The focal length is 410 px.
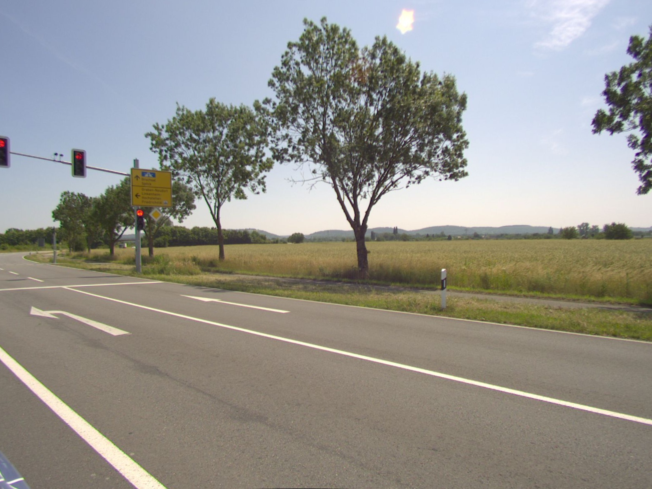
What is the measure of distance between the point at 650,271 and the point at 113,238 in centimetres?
5448

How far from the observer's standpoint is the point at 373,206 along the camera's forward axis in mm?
22393

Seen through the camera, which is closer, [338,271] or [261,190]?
[338,271]

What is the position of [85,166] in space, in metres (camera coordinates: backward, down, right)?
(-19.77, -3.82, -12.05)

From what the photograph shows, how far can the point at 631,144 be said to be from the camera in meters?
14.6

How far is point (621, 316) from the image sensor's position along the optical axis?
31.9ft

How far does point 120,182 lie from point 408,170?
97.4ft

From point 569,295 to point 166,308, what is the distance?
1301cm

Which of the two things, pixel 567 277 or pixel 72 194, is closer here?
pixel 567 277

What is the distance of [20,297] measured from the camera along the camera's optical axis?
38.1 feet

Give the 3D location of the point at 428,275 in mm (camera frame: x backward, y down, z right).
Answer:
(-18885, 1387, 4650)

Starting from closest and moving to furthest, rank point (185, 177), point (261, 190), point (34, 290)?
point (34, 290) → point (261, 190) → point (185, 177)

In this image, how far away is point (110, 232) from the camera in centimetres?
5131

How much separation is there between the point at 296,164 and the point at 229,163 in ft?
39.3

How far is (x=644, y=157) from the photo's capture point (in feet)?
47.8

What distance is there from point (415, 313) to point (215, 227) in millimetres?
24401

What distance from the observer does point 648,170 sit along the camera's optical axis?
14.3 metres

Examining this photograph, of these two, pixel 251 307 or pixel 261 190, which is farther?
pixel 261 190

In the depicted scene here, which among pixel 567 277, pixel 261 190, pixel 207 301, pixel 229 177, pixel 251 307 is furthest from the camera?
pixel 229 177

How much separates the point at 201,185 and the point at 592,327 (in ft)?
93.9

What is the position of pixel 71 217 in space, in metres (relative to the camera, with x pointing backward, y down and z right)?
(-73.66, -4.84, -47.67)

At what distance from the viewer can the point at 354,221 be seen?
72.1 ft

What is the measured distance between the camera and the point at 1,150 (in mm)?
17300
